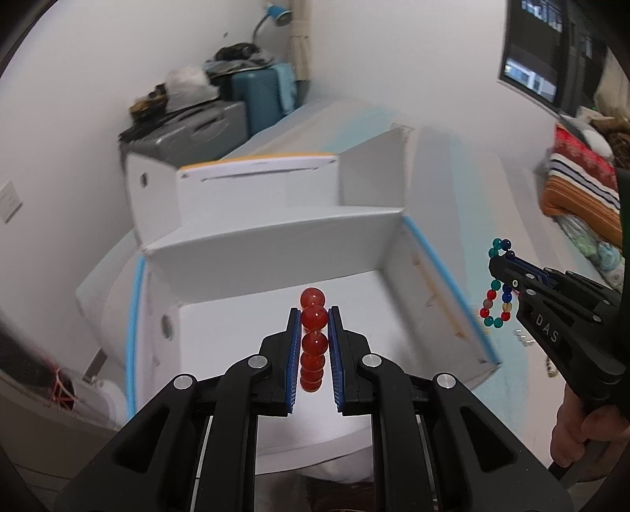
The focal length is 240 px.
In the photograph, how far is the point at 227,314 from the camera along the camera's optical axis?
1.053 feet

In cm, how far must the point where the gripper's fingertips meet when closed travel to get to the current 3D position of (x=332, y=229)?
18.3

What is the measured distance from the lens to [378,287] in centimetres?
36.8

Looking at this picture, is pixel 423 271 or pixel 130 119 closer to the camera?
pixel 423 271

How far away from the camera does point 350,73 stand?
96.0cm

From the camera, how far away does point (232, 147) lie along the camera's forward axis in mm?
804

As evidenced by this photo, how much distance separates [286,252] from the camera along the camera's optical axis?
0.303 metres

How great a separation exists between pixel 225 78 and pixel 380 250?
0.907 meters

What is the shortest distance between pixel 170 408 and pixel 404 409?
68 mm

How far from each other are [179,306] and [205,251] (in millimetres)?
120

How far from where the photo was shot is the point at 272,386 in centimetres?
7.0

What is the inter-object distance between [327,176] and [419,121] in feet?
2.931

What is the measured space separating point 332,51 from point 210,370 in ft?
4.492

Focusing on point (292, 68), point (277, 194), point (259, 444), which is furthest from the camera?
point (292, 68)

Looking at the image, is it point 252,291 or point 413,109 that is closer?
point 252,291

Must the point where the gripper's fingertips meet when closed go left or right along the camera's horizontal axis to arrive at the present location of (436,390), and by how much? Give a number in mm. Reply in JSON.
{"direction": "right", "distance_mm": 39}

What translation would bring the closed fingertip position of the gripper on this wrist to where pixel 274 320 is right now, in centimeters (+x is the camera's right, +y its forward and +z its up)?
(-5.3, 19.1, -4.9)

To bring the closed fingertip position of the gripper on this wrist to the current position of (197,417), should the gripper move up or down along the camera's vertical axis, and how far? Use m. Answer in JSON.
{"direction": "down", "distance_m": 0.018}

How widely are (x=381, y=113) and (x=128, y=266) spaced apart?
1189mm

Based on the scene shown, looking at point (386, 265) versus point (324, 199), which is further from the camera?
point (324, 199)

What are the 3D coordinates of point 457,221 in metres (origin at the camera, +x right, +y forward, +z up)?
(0.363, 0.529, 0.096)

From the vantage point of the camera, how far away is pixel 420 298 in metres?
0.295

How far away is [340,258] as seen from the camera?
1.125ft

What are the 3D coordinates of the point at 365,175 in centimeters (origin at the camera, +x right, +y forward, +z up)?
(9.2, 39.9, 14.5)

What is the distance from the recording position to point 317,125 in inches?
34.06

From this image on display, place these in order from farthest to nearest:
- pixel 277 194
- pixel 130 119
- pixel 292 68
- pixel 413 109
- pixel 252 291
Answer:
pixel 413 109 → pixel 292 68 → pixel 130 119 → pixel 277 194 → pixel 252 291

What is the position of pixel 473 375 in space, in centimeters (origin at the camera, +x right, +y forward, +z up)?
(18.0, 20.5, -13.1)
